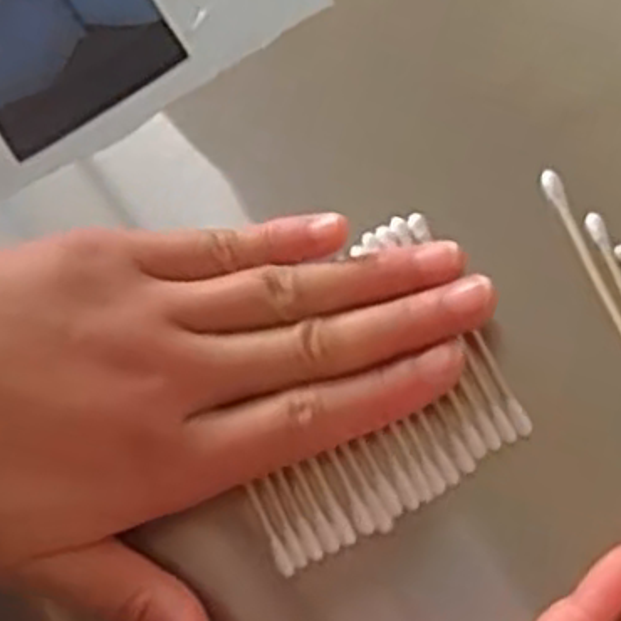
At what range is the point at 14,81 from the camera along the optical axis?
0.356 meters

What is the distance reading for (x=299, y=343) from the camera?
0.293m

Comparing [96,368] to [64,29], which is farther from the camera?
[64,29]

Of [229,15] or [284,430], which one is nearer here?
[284,430]

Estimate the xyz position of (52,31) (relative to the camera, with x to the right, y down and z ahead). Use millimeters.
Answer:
(-79, -87, 360)

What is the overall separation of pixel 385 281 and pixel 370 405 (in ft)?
0.111

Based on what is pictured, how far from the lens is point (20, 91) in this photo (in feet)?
1.165

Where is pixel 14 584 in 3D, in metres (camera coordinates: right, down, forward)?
(-0.073, 0.069, 0.283)

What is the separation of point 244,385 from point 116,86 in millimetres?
114

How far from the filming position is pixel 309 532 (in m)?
0.292

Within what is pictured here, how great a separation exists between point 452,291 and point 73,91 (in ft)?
0.459

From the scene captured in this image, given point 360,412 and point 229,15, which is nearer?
point 360,412

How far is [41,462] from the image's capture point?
10.97 inches

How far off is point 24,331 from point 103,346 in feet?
0.063

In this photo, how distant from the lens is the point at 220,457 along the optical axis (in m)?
0.286

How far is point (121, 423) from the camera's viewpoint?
0.929 ft

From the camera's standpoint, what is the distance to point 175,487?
285 millimetres

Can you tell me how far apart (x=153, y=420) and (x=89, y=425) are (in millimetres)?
15

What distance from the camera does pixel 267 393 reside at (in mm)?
292

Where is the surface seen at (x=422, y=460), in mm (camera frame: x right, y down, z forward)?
(30, 41, 293)

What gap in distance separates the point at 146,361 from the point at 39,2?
139 millimetres
